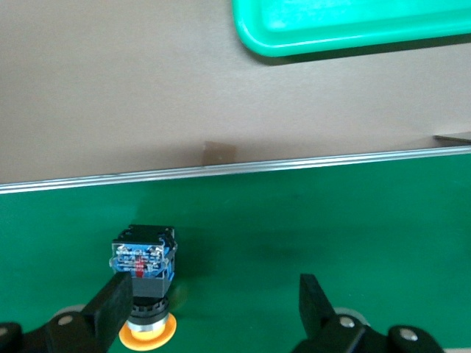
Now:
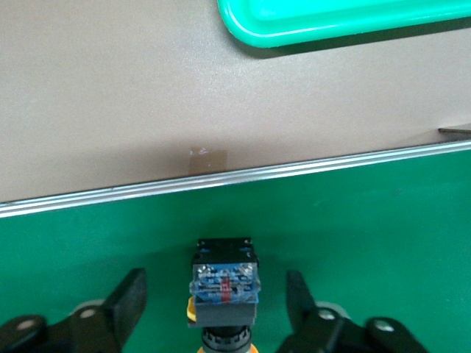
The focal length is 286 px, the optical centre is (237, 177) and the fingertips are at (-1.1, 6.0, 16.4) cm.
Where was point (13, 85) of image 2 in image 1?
[59, 81]
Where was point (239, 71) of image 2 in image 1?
[251, 76]
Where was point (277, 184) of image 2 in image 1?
[275, 176]
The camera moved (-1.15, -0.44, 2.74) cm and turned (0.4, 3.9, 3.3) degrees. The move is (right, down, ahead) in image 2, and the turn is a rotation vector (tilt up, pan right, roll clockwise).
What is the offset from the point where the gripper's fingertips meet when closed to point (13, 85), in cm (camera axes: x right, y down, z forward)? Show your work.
Same point in image 1: (59, 81)
Lens distortion: small, but the point shifts too little to triangulate reliably
Depth ≈ 21.0 cm
Right of the camera ≈ -16.7 cm
Down from the camera ≈ -6.9 cm
From the fingertips = (right, down, depth) − fingertips = (-16.7, -6.9, 21.0) − (-1.1, 6.0, 16.4) = (-15.6, -12.9, 4.6) cm
Between the fingers? no
